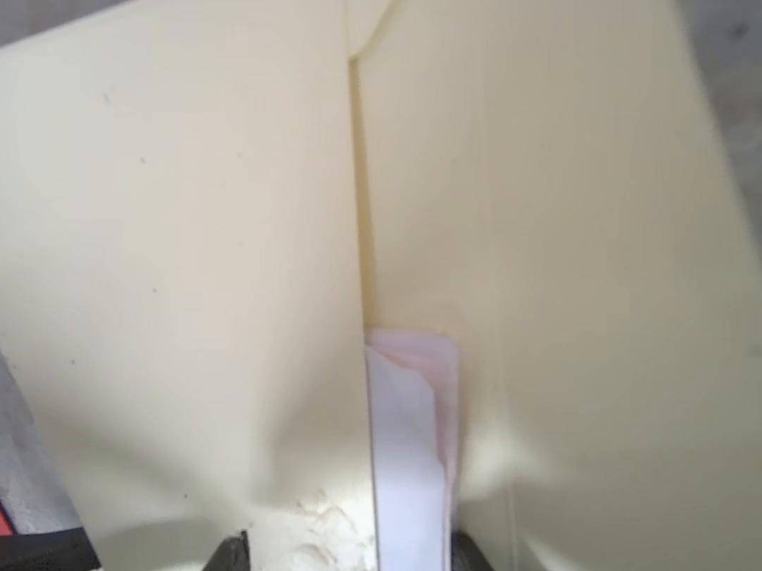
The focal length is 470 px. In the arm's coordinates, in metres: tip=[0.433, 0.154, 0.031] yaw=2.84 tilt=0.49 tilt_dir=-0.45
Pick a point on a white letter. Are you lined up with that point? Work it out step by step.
White letter: pixel (408, 462)
Going straight down, the gripper lands at: (346, 537)
Offset right in the image ≈ 0.012 m
Offset up in the image ≈ 0.023 m
Image right, in the arm's axes = (cos(yaw), sin(yaw)) = (cos(2.84), sin(2.84)) = (-0.955, 0.297)
Image up, in the arm's axes = (-sin(yaw), cos(yaw)) = (-0.297, -0.955)
Move = offset right × image right + offset up × image up = 0.012 × (-0.955, 0.297) + 0.023 × (-0.297, -0.955) = (-0.018, -0.018) m
New position = tip + move = (0.433, 0.154) + (-0.018, -0.018) = (0.415, 0.136) m
Length of the move = √((-0.018)² + (-0.018)²) = 0.025 m
Lined up (within 0.02 m)? 0.025 ≥ 0.02, so no
